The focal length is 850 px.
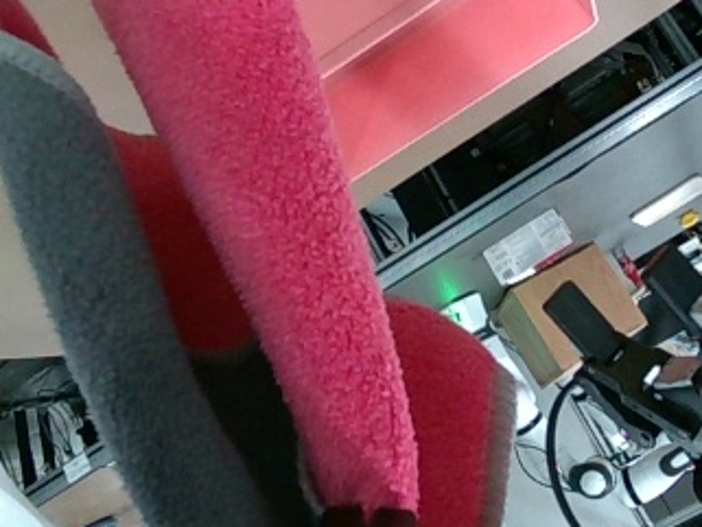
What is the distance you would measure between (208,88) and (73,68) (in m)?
0.614

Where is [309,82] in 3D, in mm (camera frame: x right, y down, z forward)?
(-8, -35, 161)

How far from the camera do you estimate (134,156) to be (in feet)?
0.609

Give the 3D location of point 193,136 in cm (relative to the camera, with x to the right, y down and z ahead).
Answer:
(-2.9, -2.3, 15.8)

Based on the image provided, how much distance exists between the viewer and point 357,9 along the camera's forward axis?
2.399ft

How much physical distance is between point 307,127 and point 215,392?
0.058 metres

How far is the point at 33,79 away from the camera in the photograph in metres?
0.169

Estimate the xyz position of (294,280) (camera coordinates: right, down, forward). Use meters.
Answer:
(-0.010, 0.003, 0.156)

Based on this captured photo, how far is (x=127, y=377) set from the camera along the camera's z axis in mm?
171

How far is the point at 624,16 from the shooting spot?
1225 mm

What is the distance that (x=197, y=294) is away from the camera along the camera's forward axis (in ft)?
0.593

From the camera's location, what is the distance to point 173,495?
0.559 ft

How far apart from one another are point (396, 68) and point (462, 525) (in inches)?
33.23

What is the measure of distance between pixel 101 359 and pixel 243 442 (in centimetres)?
3.2

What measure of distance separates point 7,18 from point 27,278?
0.939 m

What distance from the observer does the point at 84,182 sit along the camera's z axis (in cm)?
17.2

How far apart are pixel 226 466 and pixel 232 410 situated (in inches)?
0.45

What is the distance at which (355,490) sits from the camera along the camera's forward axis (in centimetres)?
15.7
